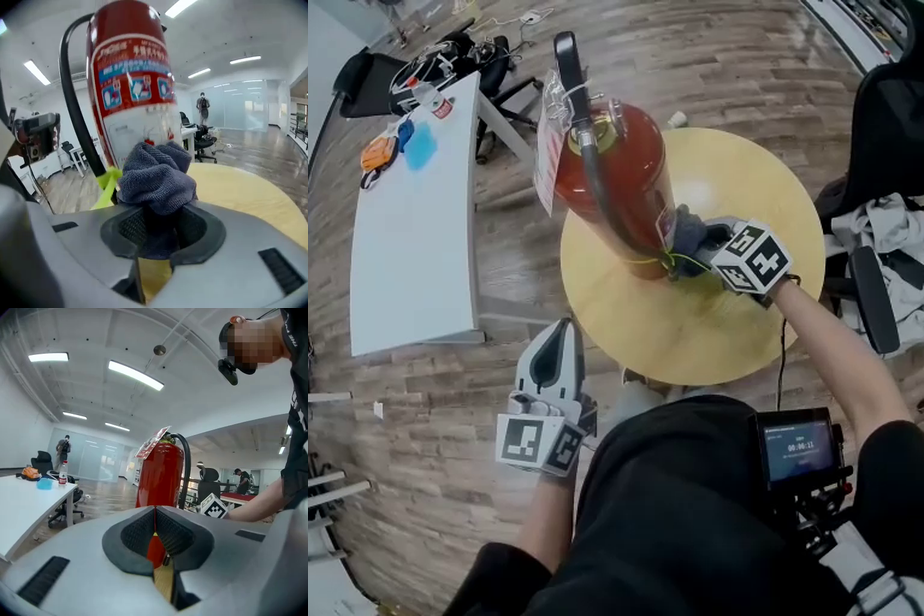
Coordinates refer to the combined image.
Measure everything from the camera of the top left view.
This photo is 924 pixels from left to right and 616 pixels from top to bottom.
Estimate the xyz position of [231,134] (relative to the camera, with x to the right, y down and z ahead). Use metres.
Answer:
(3.150, -0.810, 2.917)

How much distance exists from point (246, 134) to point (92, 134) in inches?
247.78

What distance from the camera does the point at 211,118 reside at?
4.420 metres

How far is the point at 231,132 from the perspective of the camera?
3227 millimetres

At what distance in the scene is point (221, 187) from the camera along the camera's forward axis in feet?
0.765

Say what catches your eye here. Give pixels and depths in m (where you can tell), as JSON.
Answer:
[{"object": "yellow-green strap", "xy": [107, 187]}, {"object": "grey-blue cloth", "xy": [157, 175], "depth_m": 0.086}]

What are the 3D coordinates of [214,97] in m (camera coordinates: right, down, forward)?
(3.251, -3.128, 3.858)

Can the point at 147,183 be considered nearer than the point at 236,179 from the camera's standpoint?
Yes

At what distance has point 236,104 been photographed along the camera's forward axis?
302.9cm

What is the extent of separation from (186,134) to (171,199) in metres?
0.889

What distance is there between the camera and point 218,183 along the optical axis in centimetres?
25.4

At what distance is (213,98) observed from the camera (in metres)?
3.895

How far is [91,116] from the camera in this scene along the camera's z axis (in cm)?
329.8

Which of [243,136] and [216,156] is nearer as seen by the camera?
[216,156]

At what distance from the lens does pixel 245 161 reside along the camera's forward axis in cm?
127.3

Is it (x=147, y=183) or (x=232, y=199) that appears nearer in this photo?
(x=147, y=183)

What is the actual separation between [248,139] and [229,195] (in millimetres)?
3536

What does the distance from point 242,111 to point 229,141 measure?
8.130 ft
